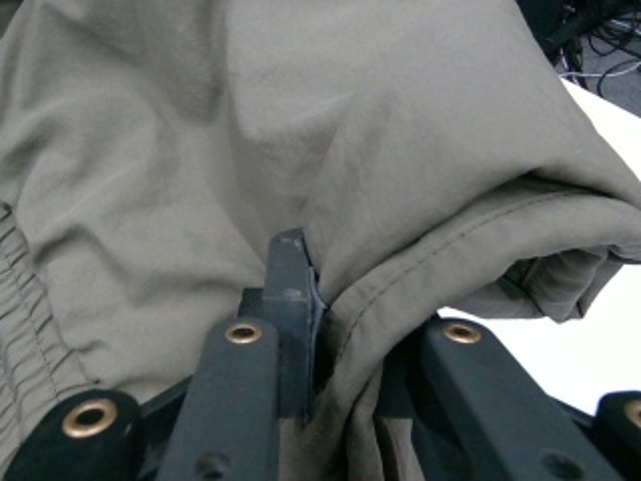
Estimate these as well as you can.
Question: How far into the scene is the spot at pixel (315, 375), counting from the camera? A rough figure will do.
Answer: The spot at pixel (315, 375) sits about 8 cm away.

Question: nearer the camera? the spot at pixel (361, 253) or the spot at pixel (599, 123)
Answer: Closer: the spot at pixel (361, 253)

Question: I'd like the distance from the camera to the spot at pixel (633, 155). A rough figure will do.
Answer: Approximately 35 cm.

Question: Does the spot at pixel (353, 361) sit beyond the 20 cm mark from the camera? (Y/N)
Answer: N

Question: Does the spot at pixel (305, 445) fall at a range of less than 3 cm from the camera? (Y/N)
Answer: N

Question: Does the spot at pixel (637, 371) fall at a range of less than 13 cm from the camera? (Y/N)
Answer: N

